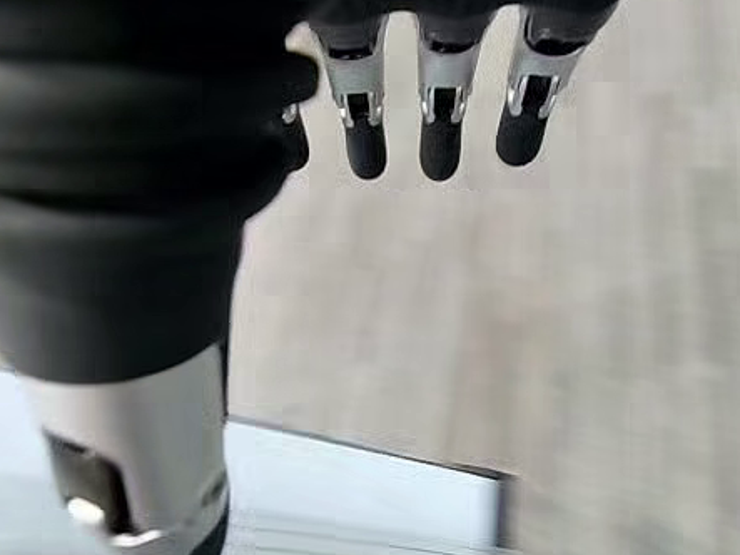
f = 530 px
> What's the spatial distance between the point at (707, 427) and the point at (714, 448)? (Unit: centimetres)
about 2.8 cm
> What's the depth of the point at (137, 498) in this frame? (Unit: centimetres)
about 6.6 cm
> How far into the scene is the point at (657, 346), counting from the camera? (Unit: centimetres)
about 76.0 cm
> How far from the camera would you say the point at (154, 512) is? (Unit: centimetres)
about 6.8 cm
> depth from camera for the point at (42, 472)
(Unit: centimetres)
about 58.9 cm
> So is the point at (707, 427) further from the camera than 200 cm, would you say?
nope
